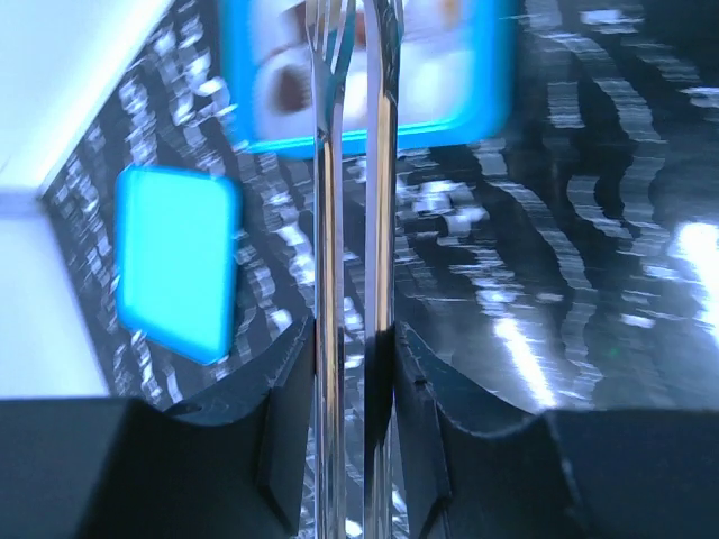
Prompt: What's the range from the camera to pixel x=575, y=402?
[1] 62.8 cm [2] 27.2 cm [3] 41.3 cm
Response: [2] 27.2 cm

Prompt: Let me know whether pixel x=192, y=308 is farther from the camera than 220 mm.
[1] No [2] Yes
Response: [2] Yes

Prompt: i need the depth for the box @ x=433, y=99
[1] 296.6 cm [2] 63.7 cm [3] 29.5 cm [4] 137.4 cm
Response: [3] 29.5 cm

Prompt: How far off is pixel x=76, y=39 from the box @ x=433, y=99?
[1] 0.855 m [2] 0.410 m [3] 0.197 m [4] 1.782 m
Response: [2] 0.410 m

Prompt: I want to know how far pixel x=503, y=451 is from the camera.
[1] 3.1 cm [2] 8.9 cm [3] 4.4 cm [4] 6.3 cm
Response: [3] 4.4 cm

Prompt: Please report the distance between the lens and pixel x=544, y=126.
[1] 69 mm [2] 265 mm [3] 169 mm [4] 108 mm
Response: [2] 265 mm

